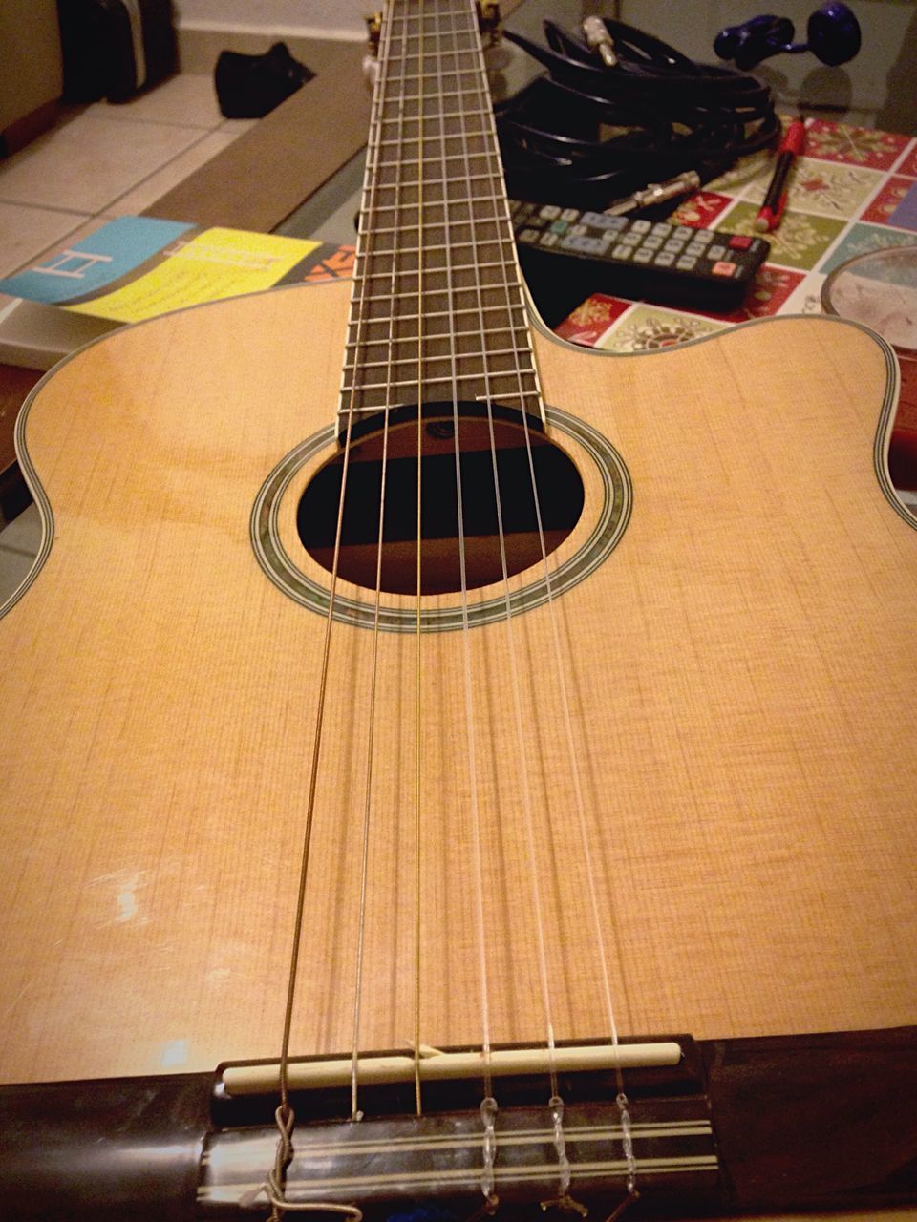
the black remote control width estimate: 59 mm
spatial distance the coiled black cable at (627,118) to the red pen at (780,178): 155 mm
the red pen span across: 11 mm
